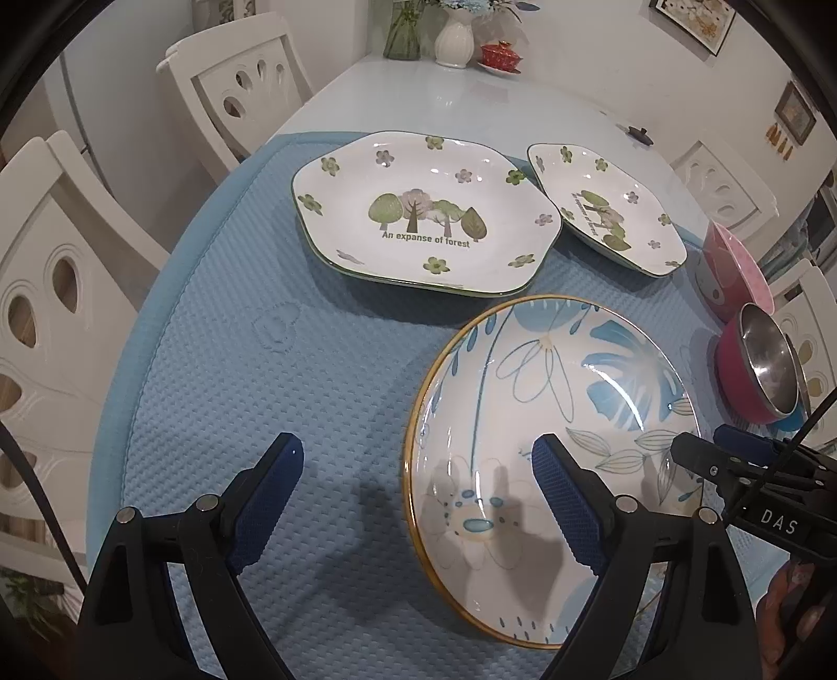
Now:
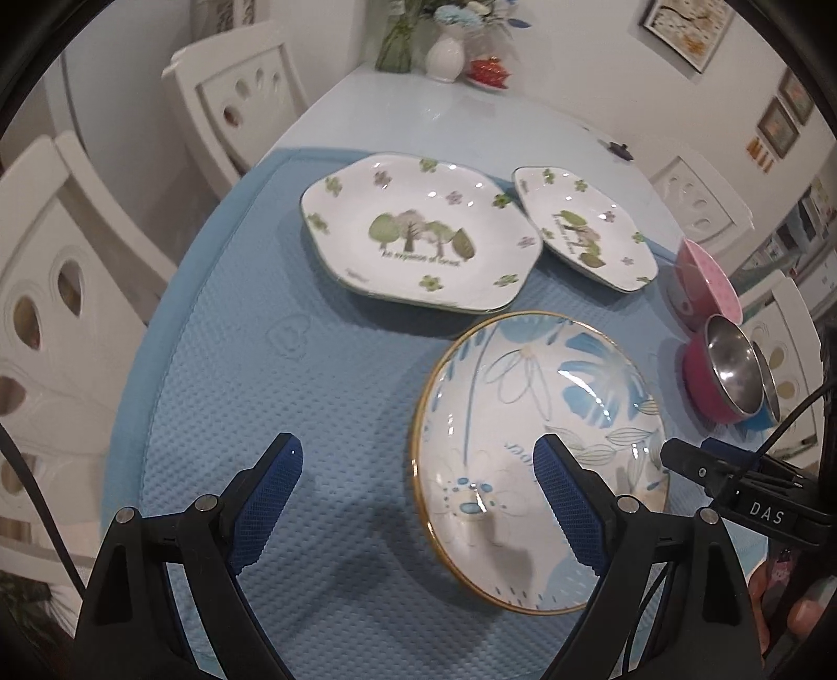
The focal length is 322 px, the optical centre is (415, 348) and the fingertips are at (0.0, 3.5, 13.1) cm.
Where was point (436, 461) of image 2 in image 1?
[436, 472]
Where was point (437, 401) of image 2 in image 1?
[438, 400]
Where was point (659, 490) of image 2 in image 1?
[691, 501]
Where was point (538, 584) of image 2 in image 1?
[551, 613]
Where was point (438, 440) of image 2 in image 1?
[438, 446]
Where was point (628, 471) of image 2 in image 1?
[658, 479]
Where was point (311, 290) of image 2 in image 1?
[303, 277]
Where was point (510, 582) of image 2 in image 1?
[518, 612]
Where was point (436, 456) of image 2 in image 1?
[436, 466]
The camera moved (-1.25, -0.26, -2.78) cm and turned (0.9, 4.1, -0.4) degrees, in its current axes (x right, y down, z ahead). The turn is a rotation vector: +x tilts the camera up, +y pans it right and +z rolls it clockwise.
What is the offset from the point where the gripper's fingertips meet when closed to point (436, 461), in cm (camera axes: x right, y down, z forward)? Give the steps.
Match in image 1: (436, 472)
Lens distortion: small
With the camera's turn undone = (436, 472) rotated by (-0.9, -4.1, 0.4) degrees = (412, 478)
Disparity in x = 412 - 436 = -24 px
Pixels from centre = 412 - 415 = -3 px
Depth = (focal length × move right - pixels from centre × move ahead) / disparity = (322 × (-1.25) - (-3) × (-2.78)) / (-24) = (-402.5 - 8.34) / (-24) = -410.84 / (-24) = 17.1 cm
Right of the camera ≈ 1.2 cm
Down from the camera ≈ 6.3 cm
Offset = (right, down, depth) - fingertips = (1.2, 6.3, 17.1) - (0.0, 3.5, 13.1) = (1.2, 2.8, 4.0) cm
Between the fingers? no
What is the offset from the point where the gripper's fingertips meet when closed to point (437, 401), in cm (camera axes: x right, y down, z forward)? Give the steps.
Match in image 1: (438, 400)
Lens distortion: small
With the camera's turn undone = (438, 400) rotated by (-0.9, -4.1, 0.4) degrees = (415, 405)
Disparity in x = 415 - 437 = -22 px
Pixels from centre = 415 - 415 = 0 px
Depth = (focal length × move right - pixels from centre × move ahead) / disparity = (322 × (-1.25) - 0 × (-2.78)) / (-22) = (-402.5 - 0) / (-22) = -402.5 / (-22) = 18.3 cm
Right of the camera = (x - centre x) × depth / focal length = (437 - 415) × 18.3 / 322 = 1.3 cm
Down from the camera = (y - centre y) × depth / focal length = (401 - 348) × 18.3 / 322 = 3.0 cm
Offset = (right, down, depth) - fingertips = (1.3, 3.0, 18.3) - (0.0, 3.5, 13.1) = (1.3, -0.5, 5.2) cm
Between the fingers? no
